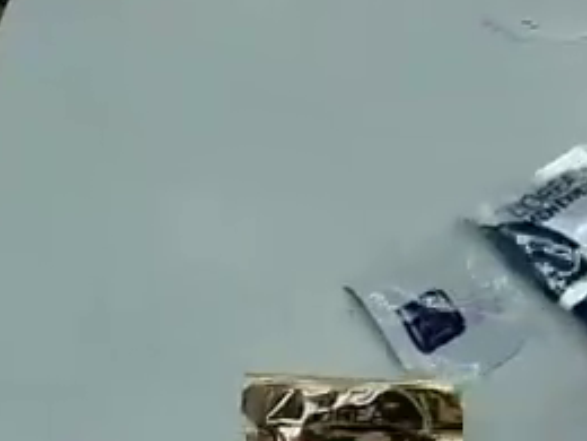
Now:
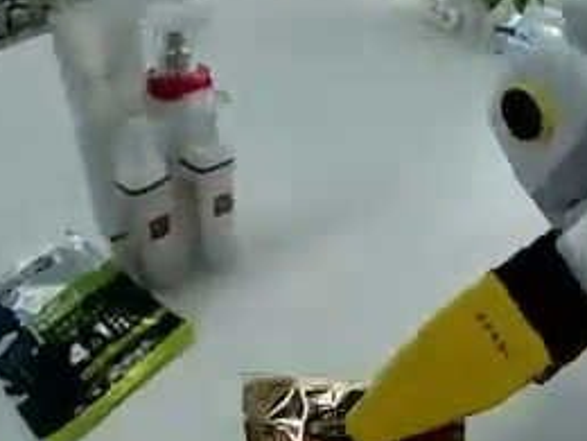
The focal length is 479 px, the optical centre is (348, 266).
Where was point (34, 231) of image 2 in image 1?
[522, 135]
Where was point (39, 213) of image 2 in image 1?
[514, 112]
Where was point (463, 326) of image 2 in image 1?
out of view
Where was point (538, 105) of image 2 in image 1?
out of view
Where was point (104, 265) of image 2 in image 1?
out of view
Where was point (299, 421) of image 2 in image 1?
moved
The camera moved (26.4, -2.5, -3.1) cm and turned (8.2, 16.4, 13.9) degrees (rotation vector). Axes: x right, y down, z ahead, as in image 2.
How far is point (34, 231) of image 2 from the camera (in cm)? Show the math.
In image 1: (522, 135)
Lens distortion: too large to triangulate
Estimated depth ~ 32.9 cm
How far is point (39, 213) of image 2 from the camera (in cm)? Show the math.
In image 1: (514, 112)
Lens distortion: too large to triangulate
Estimated depth ~ 34.6 cm
